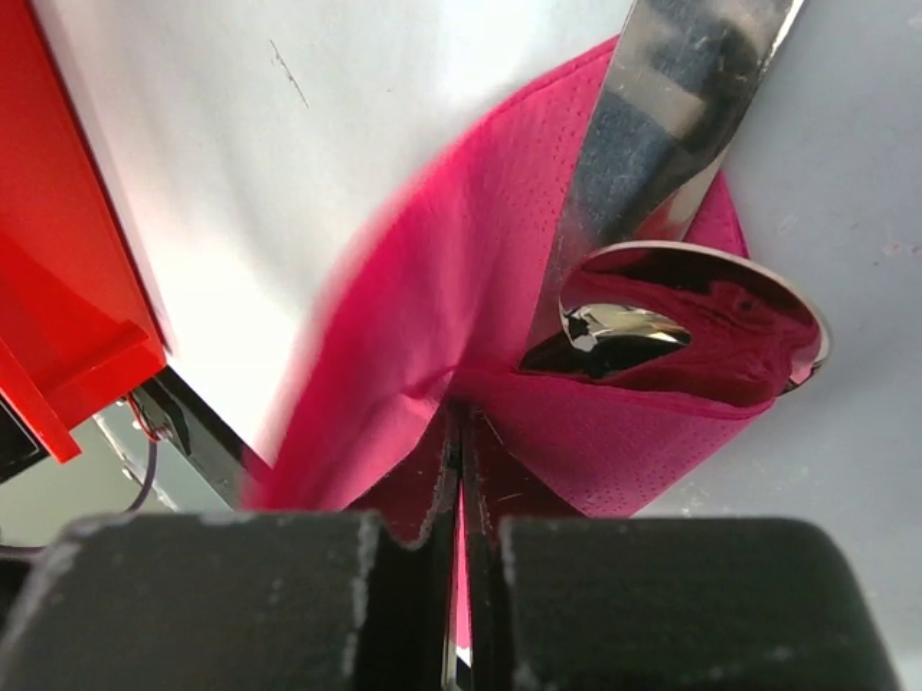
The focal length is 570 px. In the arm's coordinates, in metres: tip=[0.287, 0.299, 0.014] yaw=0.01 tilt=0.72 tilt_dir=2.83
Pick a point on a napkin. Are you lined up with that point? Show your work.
Napkin: pixel (476, 288)
Where the gripper would land if lowered straight down: (471, 406)
Offset right in the picture ~ 0.003 m
Offset up in the picture ~ 0.040 m
Picture right, in the arm's axes = (cos(yaw), sin(yaw)) = (cos(0.01), sin(0.01)) = (1.000, 0.010)
Picture up, in the arm's axes = (-sin(yaw), cos(yaw)) = (-0.010, 1.000)
Move = offset right * picture right + offset up * picture up = 0.003 * (1.000, 0.010) + 0.040 * (-0.010, 1.000) = (0.003, 0.040) m
New position = tip + move = (0.287, 0.299) + (0.003, 0.040) = (0.290, 0.339) m
Length of the move = sqrt(0.003**2 + 0.040**2) = 0.040 m
Lined up (within 0.02 m)? 0.040 >= 0.02, so no
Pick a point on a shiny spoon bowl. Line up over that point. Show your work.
Shiny spoon bowl: pixel (693, 323)
Where the gripper would land if lowered straight down: (471, 406)
Offset right in the picture ~ 0.050 m
Offset up in the picture ~ 0.053 m
Picture right, in the arm's axes = (cos(yaw), sin(yaw)) = (cos(0.01), sin(0.01)) = (1.000, 0.010)
Picture up, in the arm's axes = (-sin(yaw), cos(yaw)) = (-0.010, 1.000)
Move = offset right * picture right + offset up * picture up = 0.050 * (1.000, 0.010) + 0.053 * (-0.010, 1.000) = (0.049, 0.053) m
New position = tip + move = (0.287, 0.299) + (0.049, 0.053) = (0.336, 0.352) m
Length of the move = sqrt(0.049**2 + 0.053**2) = 0.072 m
Lined up to begin with (within 0.02 m)? 0.072 >= 0.02, so no
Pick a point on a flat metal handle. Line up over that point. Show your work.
Flat metal handle: pixel (677, 100)
Where the gripper would land if lowered straight down: (471, 406)
Offset right in the picture ~ 0.041 m
Offset up in the picture ~ 0.086 m
Picture right, in the arm's axes = (cos(yaw), sin(yaw)) = (cos(0.01), sin(0.01)) = (1.000, 0.010)
Picture up, in the arm's axes = (-sin(yaw), cos(yaw)) = (-0.010, 1.000)
Move = offset right * picture right + offset up * picture up = 0.041 * (1.000, 0.010) + 0.086 * (-0.010, 1.000) = (0.040, 0.086) m
New position = tip + move = (0.287, 0.299) + (0.040, 0.086) = (0.327, 0.385) m
Length of the move = sqrt(0.040**2 + 0.086**2) = 0.095 m
Lined up to begin with (within 0.02 m)? 0.095 >= 0.02, so no
